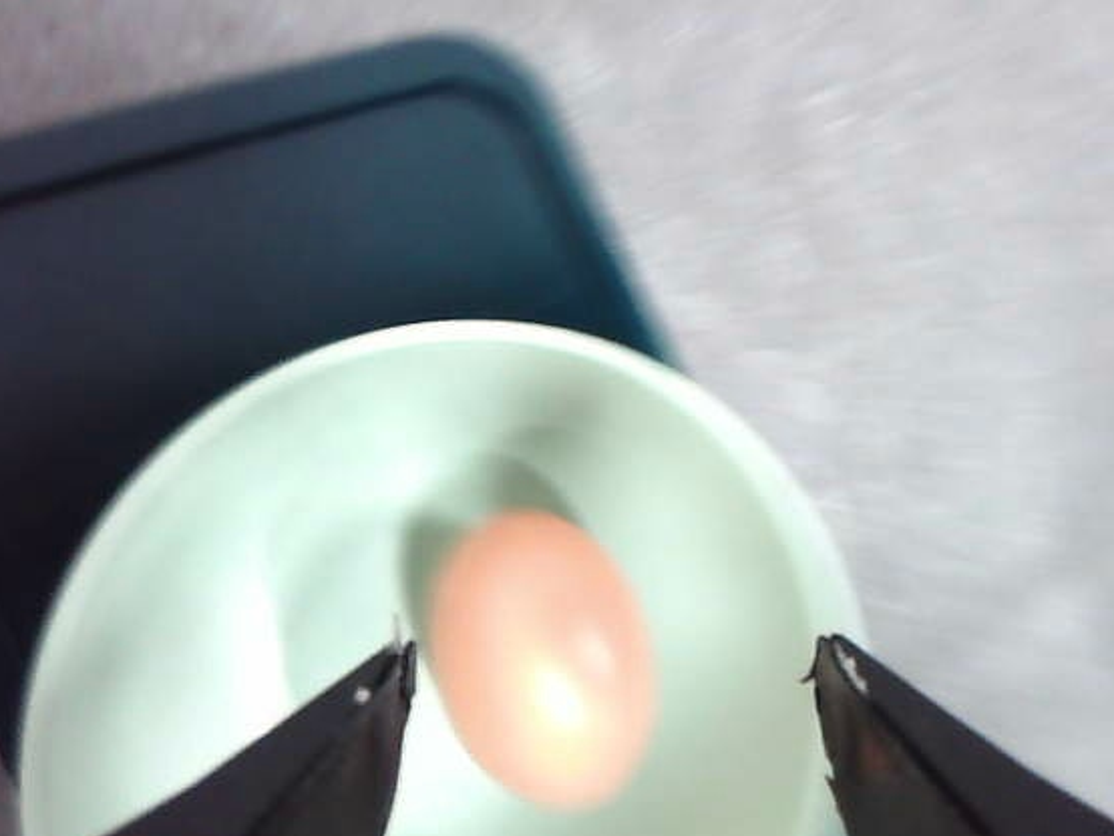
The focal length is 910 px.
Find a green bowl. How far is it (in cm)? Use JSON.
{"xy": [258, 559], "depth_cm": 17.1}
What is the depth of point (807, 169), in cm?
27.4
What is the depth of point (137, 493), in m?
0.139
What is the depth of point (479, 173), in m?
0.230
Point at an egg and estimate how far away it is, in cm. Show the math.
Location: (539, 634)
Opposite edges: (496, 518), (592, 807)
Apparent span = √((592 - 496)² + (807 - 518)²) = 305 px
Real span ≈ 6.6 cm
Depth = focal length × real span / apparent span = 910 × 6.6 / 305 = 19.7 cm
